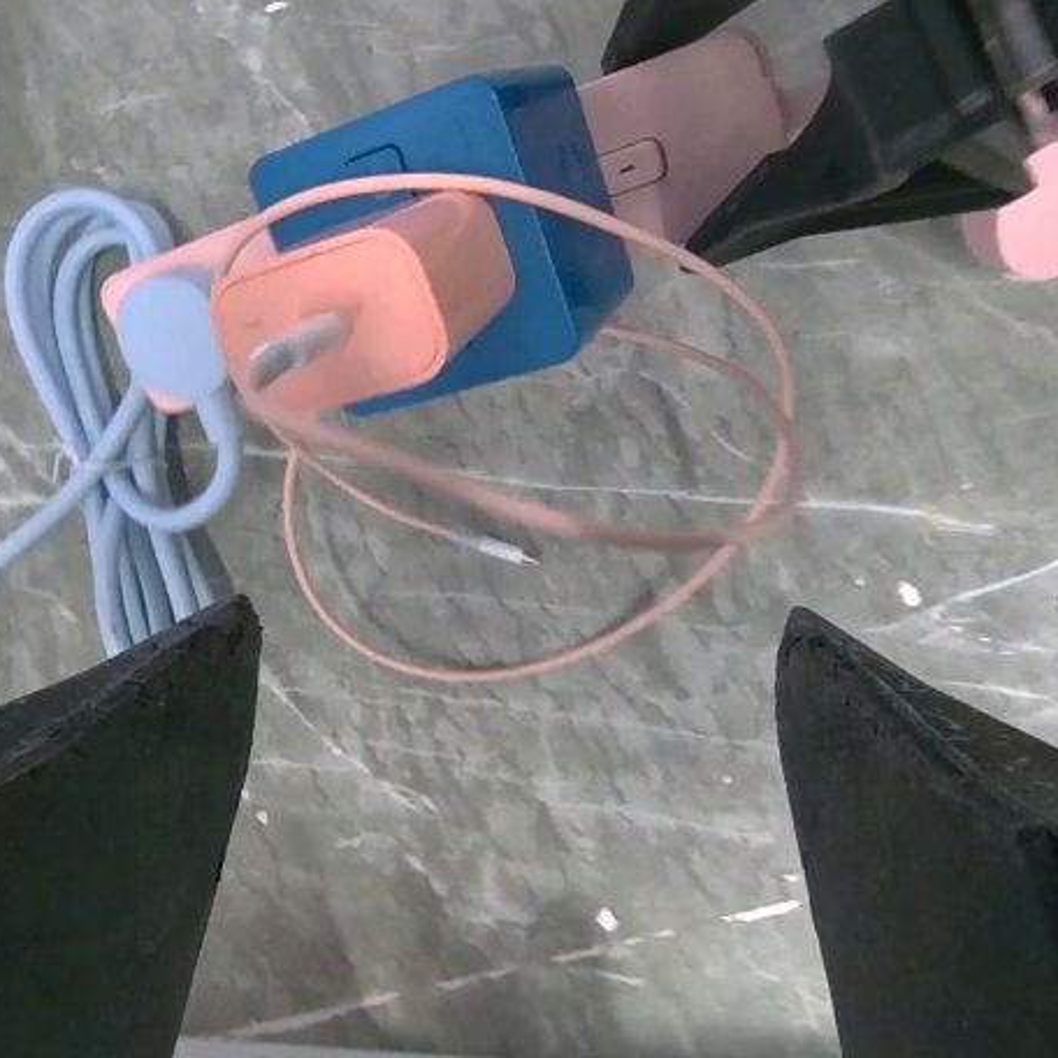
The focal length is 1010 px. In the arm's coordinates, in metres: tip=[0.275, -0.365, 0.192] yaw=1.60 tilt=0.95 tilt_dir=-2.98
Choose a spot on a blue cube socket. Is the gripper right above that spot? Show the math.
Blue cube socket: pixel (497, 124)
Going straight down, the gripper lands at: (642, 589)
Gap right in the image ≈ -0.014 m
Gap up in the image ≈ 0.092 m
Image right, in the arm's axes = (cos(yaw), sin(yaw)) = (cos(1.60), sin(1.60)) = (-0.029, 1.000)
Image up, in the arm's axes = (-sin(yaw), cos(yaw)) = (-1.000, -0.029)
Move = gap right × image right + gap up × image up = -0.014 × (-0.029, 1.000) + 0.092 × (-1.000, -0.029) = (-0.092, -0.017) m
New position = tip + move = (0.275, -0.365) + (-0.092, -0.017) = (0.183, -0.382) m
Length of the move = √((-0.092)² + (-0.017)²) = 0.094 m
Lined up (within 0.02 m)? 0.094 ≥ 0.02, so no
